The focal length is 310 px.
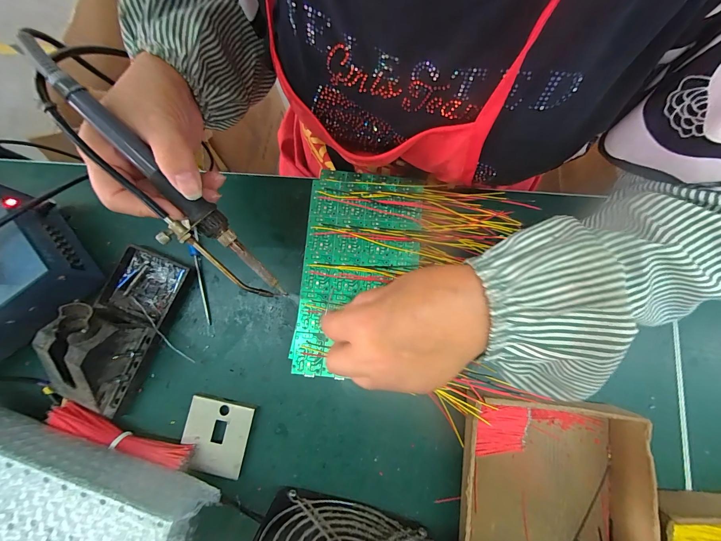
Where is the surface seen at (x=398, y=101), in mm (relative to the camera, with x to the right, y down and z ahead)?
(28, -123, 222)

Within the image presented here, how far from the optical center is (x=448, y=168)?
242 mm

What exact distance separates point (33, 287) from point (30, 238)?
0.146 feet

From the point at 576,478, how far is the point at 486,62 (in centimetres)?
36.4

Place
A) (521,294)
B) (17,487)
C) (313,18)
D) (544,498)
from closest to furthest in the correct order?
(521,294) → (313,18) → (17,487) → (544,498)

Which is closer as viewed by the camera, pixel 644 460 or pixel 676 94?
pixel 676 94

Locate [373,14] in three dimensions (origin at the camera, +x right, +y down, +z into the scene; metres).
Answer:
(0.008, -0.149, 0.178)

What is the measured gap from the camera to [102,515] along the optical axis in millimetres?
231

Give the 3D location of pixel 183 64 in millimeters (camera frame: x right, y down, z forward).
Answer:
(-130, -152, 225)

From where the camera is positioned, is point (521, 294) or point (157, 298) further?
point (157, 298)

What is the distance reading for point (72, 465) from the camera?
0.244 metres

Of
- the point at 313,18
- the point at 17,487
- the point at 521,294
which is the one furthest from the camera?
the point at 17,487

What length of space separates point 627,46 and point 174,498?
1.368 feet

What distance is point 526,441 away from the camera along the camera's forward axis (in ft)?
0.966

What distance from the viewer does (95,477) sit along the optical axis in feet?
0.792

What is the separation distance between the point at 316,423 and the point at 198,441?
114mm

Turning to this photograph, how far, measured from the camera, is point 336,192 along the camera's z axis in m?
0.284

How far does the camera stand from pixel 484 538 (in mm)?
282

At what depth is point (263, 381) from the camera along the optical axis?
31.4cm

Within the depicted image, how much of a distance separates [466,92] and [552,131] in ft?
0.204

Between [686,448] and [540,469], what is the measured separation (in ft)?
0.478

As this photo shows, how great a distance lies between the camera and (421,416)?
30.2 centimetres

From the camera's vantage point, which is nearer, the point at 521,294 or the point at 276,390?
the point at 521,294
